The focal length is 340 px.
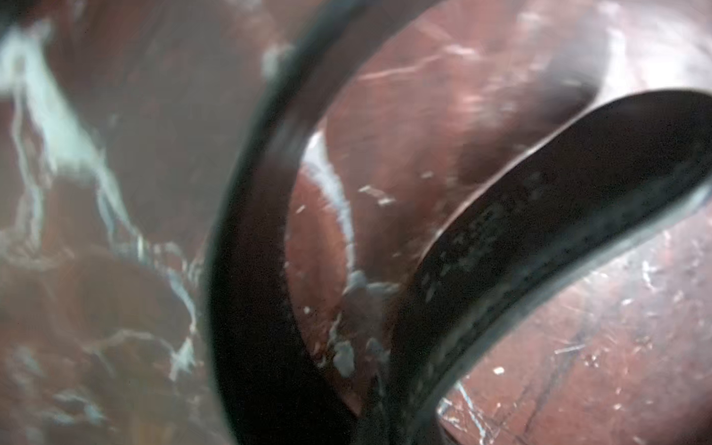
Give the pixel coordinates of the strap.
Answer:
[570, 208]

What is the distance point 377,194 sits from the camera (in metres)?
0.089

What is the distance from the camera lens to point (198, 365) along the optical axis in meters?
0.126

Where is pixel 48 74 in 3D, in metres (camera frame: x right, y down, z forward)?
(-0.079, -0.036, 0.096)

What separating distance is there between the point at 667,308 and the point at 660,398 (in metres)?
0.030

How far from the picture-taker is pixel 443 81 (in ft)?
0.245

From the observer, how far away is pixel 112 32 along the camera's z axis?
88 millimetres

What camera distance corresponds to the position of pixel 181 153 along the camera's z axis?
3.80 inches

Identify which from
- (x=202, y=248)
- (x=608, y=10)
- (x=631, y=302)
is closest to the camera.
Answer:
(x=608, y=10)

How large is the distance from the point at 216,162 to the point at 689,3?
0.373 feet

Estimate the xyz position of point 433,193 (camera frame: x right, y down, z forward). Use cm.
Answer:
(2.0, -0.7, 8.5)

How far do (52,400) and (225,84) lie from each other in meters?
0.138

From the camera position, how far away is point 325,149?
0.286ft

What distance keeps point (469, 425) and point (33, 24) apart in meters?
0.161

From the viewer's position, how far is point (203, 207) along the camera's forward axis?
4.00 inches

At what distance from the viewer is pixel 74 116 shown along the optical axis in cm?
9.9

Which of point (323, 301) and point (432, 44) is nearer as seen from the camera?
point (432, 44)

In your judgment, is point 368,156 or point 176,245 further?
point 176,245
